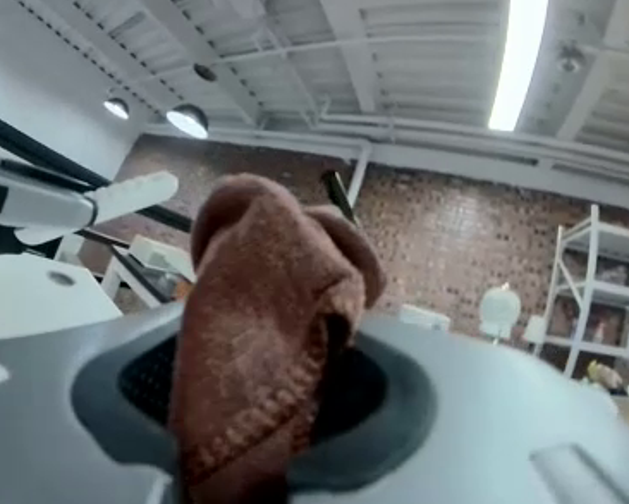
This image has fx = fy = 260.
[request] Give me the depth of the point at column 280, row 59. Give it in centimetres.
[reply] 205.7 centimetres.
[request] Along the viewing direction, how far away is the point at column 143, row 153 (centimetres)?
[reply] 466.3 centimetres.
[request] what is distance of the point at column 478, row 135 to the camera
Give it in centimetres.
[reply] 214.2 centimetres.
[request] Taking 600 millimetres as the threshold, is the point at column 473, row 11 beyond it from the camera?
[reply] Yes.
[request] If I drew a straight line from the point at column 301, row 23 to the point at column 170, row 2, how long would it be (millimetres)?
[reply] 1519 millimetres.
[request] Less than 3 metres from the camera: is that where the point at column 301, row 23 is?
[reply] Yes.
